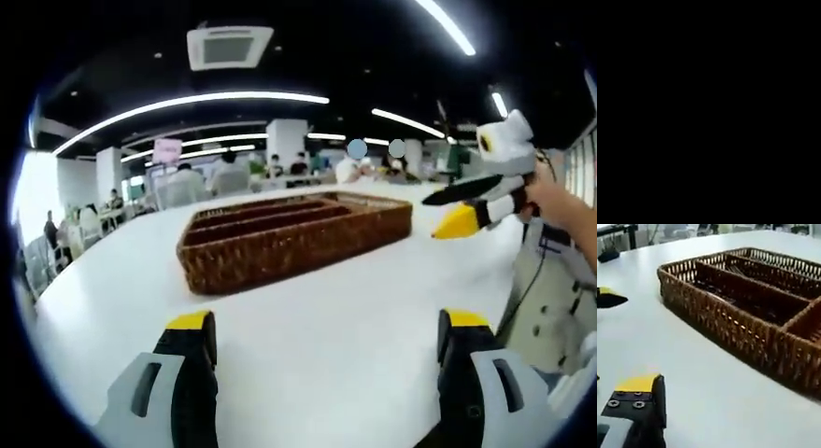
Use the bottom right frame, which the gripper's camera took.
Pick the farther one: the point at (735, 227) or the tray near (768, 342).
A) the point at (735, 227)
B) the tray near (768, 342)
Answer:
A
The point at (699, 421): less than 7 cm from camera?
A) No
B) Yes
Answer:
A
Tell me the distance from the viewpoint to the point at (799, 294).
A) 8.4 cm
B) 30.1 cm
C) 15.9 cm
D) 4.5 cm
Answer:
B
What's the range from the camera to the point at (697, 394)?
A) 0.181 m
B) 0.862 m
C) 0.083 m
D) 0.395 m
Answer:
A
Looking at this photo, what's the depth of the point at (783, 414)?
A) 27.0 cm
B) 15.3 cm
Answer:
B
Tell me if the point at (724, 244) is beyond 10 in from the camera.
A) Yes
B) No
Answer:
A
